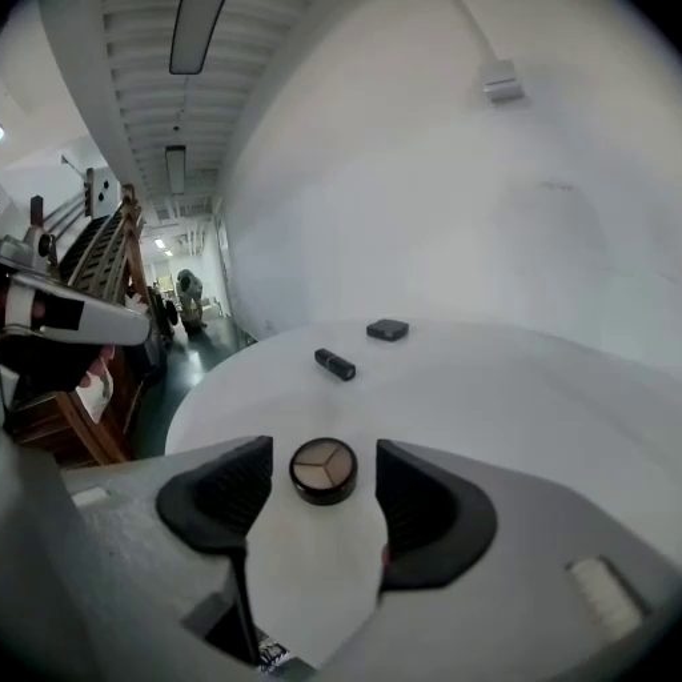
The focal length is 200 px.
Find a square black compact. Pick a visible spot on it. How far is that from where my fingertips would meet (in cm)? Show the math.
Where the fingertips would meet: at (311, 434), depth ≈ 10.7 cm
Square black compact: at (389, 331), depth ≈ 36.4 cm
Ahead = object depth − fingertip depth = 36.4 − 10.7 = 25.7 cm
Right of the fingertips ≈ 12.9 cm
Down from the fingertips ≈ -7.1 cm
Total distance = √(ahead² + right² + down²) = √(25.7² + 12.9² + (-7.1)²) = 29.6 cm
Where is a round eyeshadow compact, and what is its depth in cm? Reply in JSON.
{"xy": [324, 470], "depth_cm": 12.1}
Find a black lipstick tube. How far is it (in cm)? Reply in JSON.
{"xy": [335, 365], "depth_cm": 26.7}
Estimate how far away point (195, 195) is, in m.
2.40
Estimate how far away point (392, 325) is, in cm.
38.6
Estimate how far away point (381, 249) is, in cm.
62.4
